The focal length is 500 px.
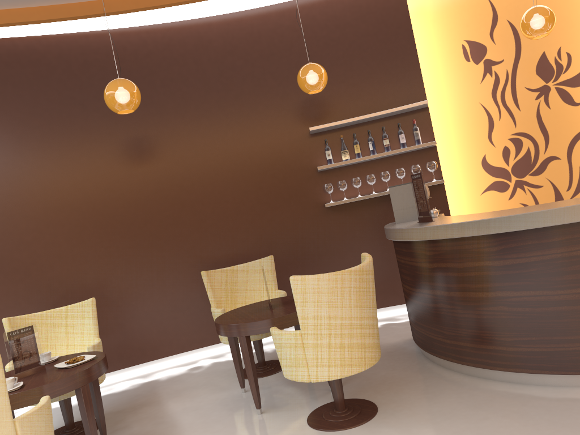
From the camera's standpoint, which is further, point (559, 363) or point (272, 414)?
point (272, 414)

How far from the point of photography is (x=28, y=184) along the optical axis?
5.26m

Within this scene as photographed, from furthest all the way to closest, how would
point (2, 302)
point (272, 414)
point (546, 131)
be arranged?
point (546, 131)
point (2, 302)
point (272, 414)

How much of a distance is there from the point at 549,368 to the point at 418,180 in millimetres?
1611

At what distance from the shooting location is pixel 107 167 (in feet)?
18.1

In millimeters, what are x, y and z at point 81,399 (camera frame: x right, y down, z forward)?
(-1300, 1137, 3136)

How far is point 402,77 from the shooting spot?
5.65 m

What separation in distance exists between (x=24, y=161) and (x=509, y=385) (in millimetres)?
4960

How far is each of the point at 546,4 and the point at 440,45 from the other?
120cm

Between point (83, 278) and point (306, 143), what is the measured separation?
288 cm

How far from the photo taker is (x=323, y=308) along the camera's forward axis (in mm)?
2961

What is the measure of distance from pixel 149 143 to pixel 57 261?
1.60 m

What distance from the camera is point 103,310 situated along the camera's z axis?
5.42 metres

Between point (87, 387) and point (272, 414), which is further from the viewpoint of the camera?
point (272, 414)

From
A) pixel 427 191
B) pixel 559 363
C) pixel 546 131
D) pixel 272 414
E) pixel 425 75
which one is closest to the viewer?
pixel 559 363

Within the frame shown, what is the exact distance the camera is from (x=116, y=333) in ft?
17.9

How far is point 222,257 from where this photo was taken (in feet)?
18.9

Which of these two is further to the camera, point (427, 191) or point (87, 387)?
point (427, 191)

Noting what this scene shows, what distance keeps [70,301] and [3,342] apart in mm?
733

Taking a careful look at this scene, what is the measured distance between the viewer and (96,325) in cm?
430

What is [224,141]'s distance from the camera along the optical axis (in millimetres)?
5785

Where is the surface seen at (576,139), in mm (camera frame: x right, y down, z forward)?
(3242, -882, 5687)

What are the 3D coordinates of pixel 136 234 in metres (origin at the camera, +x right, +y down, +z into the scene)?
(-1.70, 0.19, 5.56)
